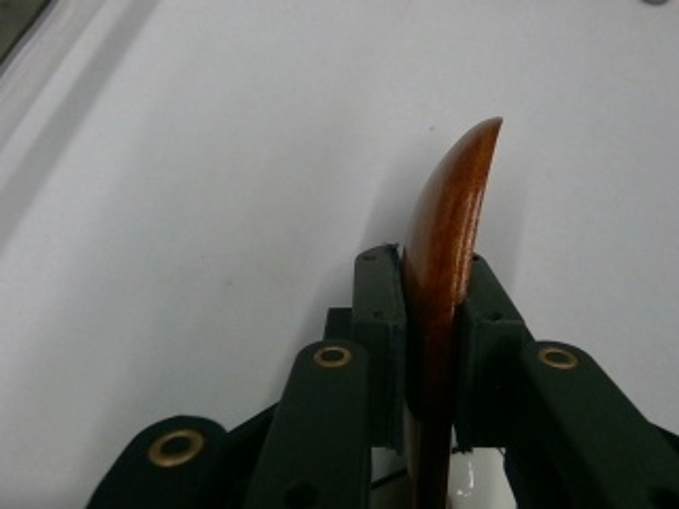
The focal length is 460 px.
Depth check: which is nearer the camera, the brown wooden utensil at pixel [446, 227] or point [529, 234]?
A: point [529, 234] B: the brown wooden utensil at pixel [446, 227]
B
camera to point [7, 24] distance pls
A: 33 millimeters B: 142 millimeters C: 87 millimeters D: 54 millimeters
B
Between point [484, 420] and point [643, 240], which is at greater depth?
A: point [484, 420] B: point [643, 240]
B
For this image, determine the depth of point [448, 244].
A: 78 millimeters B: 111 millimeters C: 55 millimeters
A
